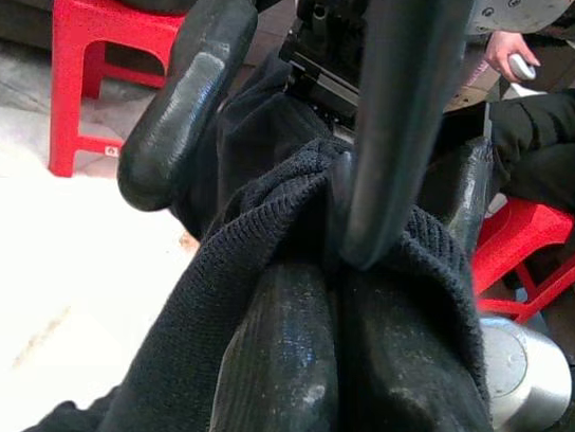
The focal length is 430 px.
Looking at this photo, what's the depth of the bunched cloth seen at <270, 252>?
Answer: 7.7 cm.
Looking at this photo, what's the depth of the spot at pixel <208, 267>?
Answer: 8.4 cm.
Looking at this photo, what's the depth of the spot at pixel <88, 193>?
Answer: 105.0 cm.
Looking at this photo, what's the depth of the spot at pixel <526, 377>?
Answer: 28.6 cm.
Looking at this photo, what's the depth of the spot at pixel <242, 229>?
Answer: 7.9 cm.
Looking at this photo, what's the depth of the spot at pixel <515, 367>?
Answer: 29.1 cm.
